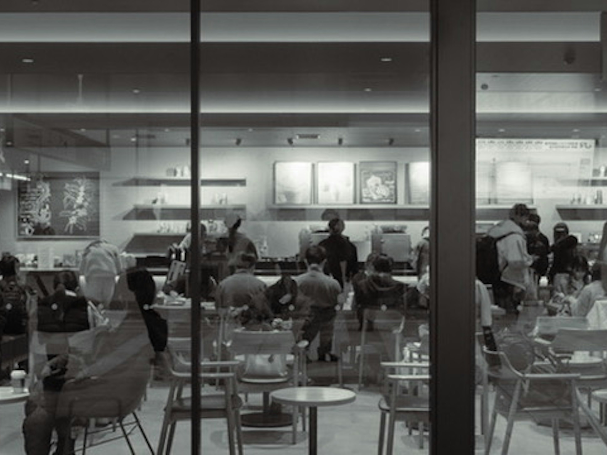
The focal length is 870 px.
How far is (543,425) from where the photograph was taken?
4962 millimetres

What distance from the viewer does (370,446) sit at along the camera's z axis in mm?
4968

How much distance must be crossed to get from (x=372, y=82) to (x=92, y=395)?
2.80 m

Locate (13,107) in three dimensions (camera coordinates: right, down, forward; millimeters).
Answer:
(-2166, -893, 6563)

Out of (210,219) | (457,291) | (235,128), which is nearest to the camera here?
(457,291)

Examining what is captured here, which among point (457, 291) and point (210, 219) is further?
point (210, 219)

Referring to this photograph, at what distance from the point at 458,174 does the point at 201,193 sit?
3.69 ft

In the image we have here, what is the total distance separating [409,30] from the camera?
19.1 ft

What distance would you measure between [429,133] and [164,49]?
320cm

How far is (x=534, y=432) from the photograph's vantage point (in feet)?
16.4

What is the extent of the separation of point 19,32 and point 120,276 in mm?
1884

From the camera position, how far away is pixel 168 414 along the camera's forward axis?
4397 mm

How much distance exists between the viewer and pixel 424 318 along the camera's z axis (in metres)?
4.95

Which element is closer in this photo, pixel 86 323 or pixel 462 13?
pixel 462 13

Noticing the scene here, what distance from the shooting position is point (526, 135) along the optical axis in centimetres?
578

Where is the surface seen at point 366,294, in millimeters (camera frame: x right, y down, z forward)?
(391, 418, 5444)

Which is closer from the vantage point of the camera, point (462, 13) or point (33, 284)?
point (462, 13)

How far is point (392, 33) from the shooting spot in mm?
5891

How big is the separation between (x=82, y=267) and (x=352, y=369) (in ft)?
5.93

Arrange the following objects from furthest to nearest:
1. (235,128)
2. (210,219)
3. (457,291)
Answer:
(235,128), (210,219), (457,291)

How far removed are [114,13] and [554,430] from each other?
12.2ft

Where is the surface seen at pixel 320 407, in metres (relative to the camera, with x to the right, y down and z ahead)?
(0.09, 0.90, 4.40)

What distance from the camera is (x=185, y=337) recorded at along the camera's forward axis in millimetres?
4349
